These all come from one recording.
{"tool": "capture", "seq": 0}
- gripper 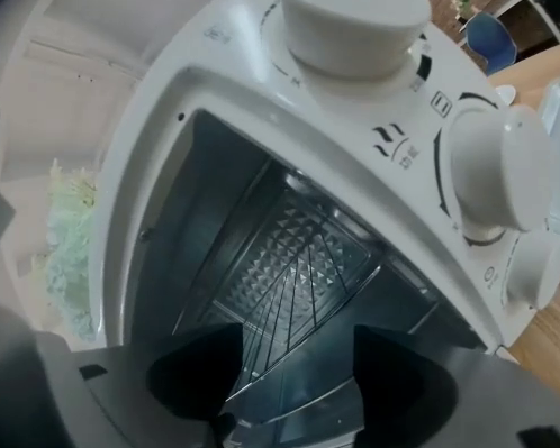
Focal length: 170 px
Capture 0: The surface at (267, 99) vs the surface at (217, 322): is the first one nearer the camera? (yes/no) Yes.
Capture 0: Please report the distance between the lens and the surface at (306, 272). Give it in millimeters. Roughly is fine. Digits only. 308
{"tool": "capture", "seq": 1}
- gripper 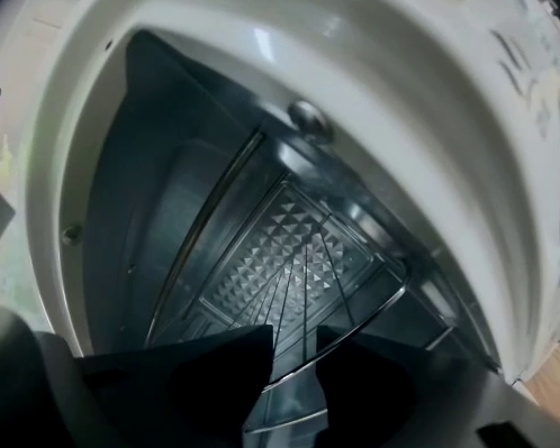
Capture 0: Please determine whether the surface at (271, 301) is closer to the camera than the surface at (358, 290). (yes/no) No.
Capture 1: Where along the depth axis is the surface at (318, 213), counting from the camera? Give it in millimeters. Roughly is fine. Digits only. 257
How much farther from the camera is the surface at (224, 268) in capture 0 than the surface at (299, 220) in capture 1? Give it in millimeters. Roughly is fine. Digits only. 52
